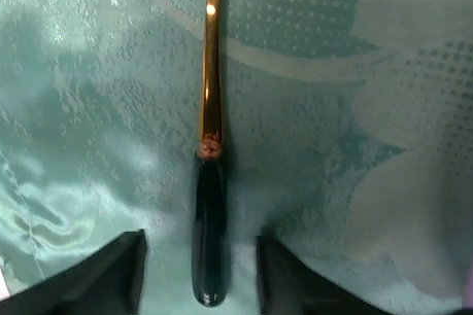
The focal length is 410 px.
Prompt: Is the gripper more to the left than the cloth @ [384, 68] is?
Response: Yes

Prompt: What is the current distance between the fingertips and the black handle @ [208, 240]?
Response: 0.5 cm

